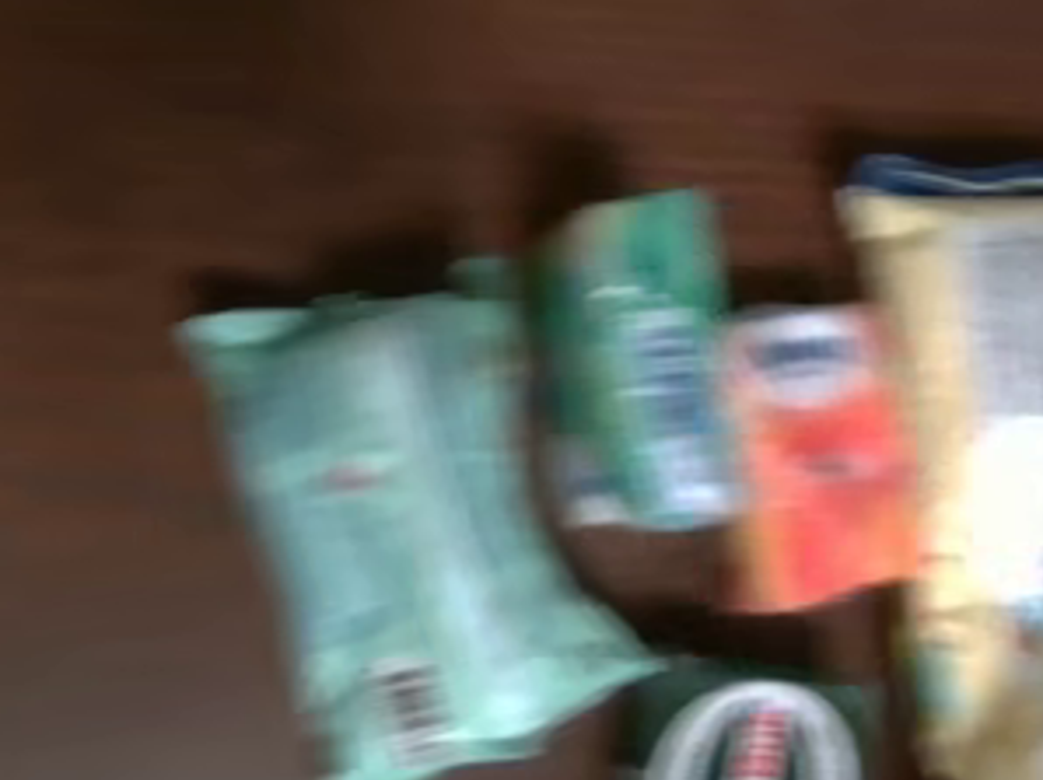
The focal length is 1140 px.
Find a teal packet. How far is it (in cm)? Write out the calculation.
Pixel: (628, 264)
Opposite edges: (625, 200), (645, 525)
Apparent span = sqrt((645 - 625)**2 + (525 - 200)**2) = 326 px
Actual span ~ 7.1 cm
Depth = focal length * actual span / apparent span = 1140 * 7.1 / 326 = 24.8 cm
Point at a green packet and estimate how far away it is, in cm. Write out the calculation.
Pixel: (456, 645)
Opposite edges: (354, 299), (495, 757)
Apparent span = sqrt((495 - 354)**2 + (757 - 299)**2) = 479 px
Actual span ~ 11.0 cm
Depth = focal length * actual span / apparent span = 1140 * 11.0 / 479 = 26.2 cm
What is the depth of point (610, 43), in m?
0.300
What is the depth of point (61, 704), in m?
0.259
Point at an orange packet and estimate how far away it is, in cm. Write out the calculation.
Pixel: (824, 526)
Opposite edges: (810, 311), (828, 600)
Apparent span = sqrt((828 - 810)**2 + (600 - 311)**2) = 290 px
Actual span ~ 7.4 cm
Depth = focal length * actual span / apparent span = 1140 * 7.4 / 290 = 29.1 cm
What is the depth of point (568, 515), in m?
0.295
